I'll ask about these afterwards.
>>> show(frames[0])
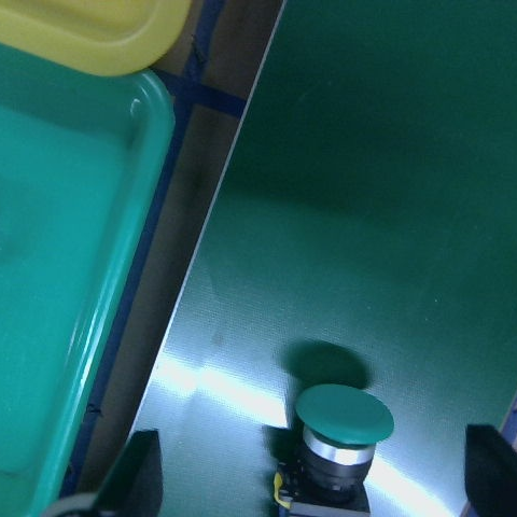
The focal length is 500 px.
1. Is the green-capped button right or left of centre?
right
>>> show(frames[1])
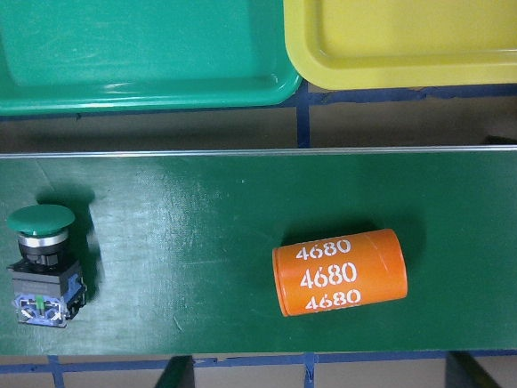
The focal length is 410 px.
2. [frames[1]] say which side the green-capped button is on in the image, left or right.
left
